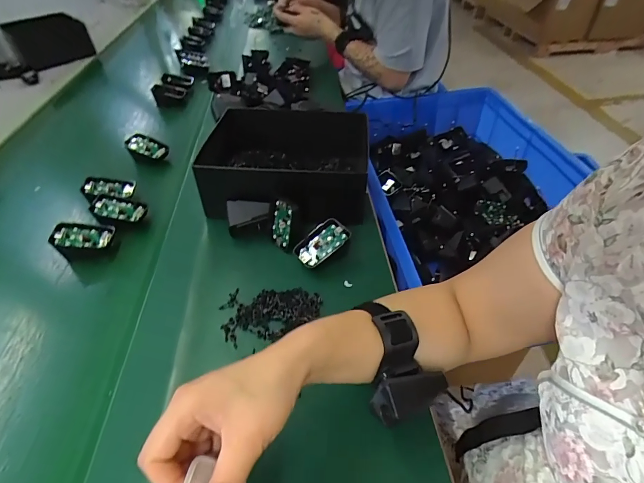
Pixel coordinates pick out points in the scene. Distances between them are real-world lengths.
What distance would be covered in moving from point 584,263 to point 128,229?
1.723 feet

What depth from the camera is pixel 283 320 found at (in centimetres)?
41.2

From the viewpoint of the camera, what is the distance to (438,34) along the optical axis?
2.636ft

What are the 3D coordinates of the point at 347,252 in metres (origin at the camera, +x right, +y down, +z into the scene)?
(0.034, 0.015, 0.499)

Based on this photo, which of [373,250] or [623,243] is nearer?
[623,243]

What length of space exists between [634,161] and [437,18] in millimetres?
683

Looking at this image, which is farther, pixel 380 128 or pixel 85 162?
pixel 85 162

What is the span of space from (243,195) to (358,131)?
23.4 centimetres

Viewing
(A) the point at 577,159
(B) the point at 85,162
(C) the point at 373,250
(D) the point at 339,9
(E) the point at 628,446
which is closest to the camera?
(E) the point at 628,446

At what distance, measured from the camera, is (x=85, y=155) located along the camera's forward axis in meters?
1.297

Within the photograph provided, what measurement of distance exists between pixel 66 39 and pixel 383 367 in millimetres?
1150

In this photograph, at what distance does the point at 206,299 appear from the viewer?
0.438 meters

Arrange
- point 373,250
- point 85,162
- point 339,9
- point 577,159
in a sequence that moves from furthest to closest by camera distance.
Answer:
point 85,162, point 339,9, point 577,159, point 373,250

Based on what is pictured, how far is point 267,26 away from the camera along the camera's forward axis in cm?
106.6

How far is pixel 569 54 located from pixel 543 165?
1.428 metres

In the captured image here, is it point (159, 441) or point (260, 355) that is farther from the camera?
point (260, 355)

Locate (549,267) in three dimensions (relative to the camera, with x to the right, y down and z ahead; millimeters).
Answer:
(164, 19, 268)

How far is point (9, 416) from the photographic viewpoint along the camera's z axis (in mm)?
358

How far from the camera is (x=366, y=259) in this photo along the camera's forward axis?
0.505m

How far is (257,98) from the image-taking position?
786mm

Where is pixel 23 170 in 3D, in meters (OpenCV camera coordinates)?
(-0.895, -0.213, 1.116)

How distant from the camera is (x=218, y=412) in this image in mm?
234

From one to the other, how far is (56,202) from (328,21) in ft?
3.531
